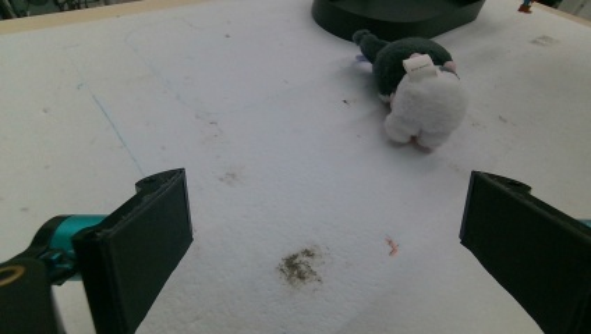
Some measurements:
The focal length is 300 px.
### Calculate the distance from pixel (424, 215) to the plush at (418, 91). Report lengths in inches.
3.2

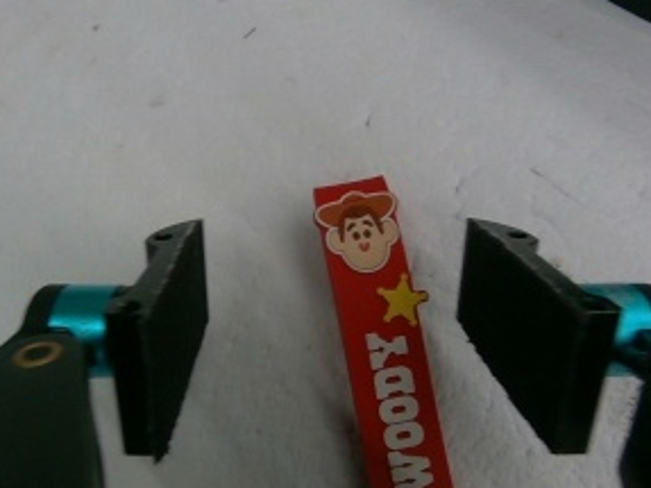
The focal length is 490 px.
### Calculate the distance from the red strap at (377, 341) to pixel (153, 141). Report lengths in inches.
2.9

